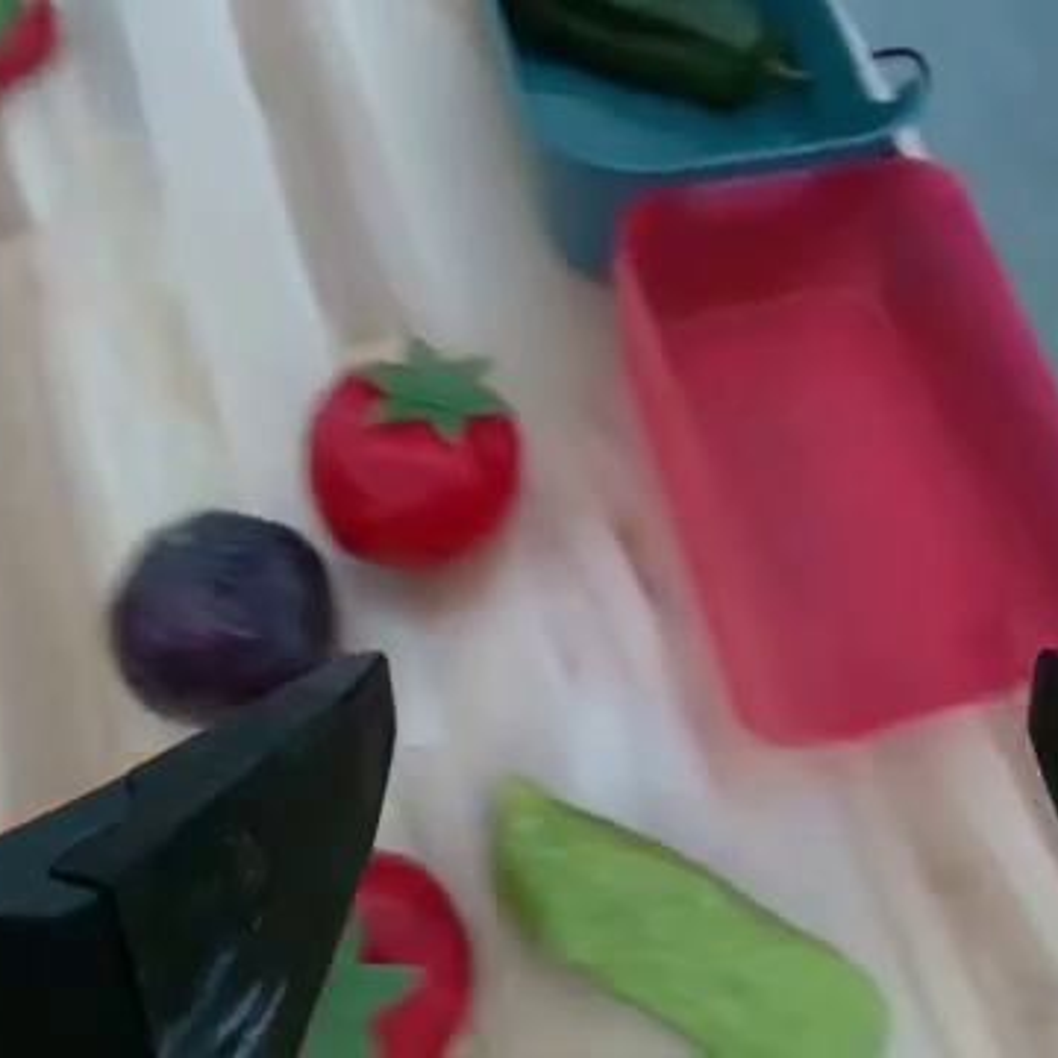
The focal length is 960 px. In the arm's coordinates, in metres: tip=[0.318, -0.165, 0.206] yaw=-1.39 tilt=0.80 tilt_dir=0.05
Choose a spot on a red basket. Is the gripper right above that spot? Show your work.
Red basket: at (877, 439)
Going straight down, the gripper lands at: (583, 858)
Error right in the picture ≈ 0.111 m
Error up in the picture ≈ 0.159 m
Picture right, in the arm's axes = (cos(yaw), sin(yaw)) = (cos(-1.39), sin(-1.39)) = (0.180, -0.984)
Picture up, in the arm's axes = (-sin(yaw), cos(yaw)) = (0.984, 0.180)
Move = error right * picture right + error up * picture up = 0.111 * (0.180, -0.984) + 0.159 * (0.984, 0.180) = (0.176, -0.081) m
New position = tip + move = (0.318, -0.165) + (0.176, -0.081) = (0.494, -0.246) m
Distance to move = sqrt(0.176^2 + (-0.081)^2) = 0.194 m
Lined up (within 0.02 m)? 0.194 >= 0.02, so no
